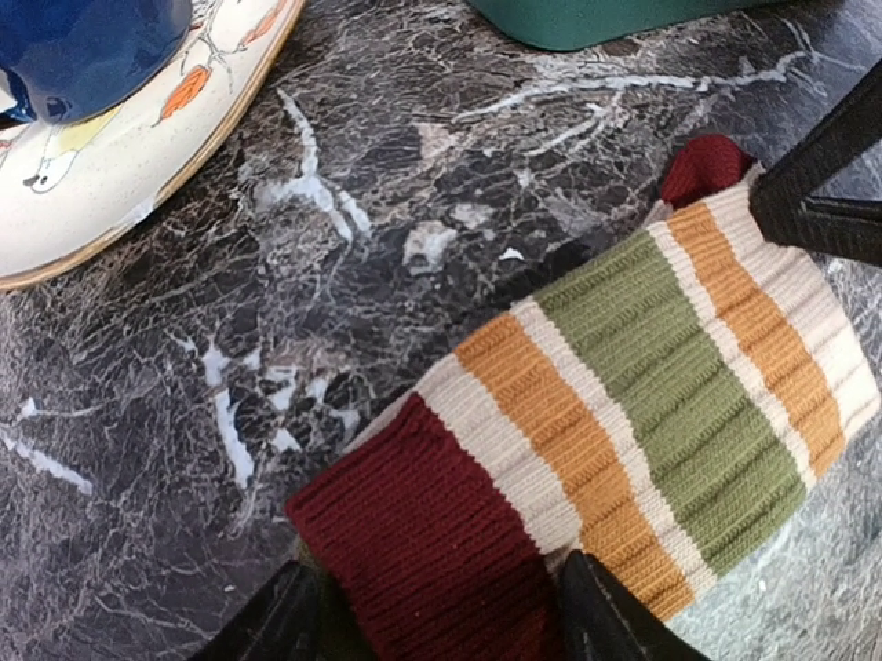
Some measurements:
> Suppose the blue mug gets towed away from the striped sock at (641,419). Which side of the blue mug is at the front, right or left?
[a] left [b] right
a
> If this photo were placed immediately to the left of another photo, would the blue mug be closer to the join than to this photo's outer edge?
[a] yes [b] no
b
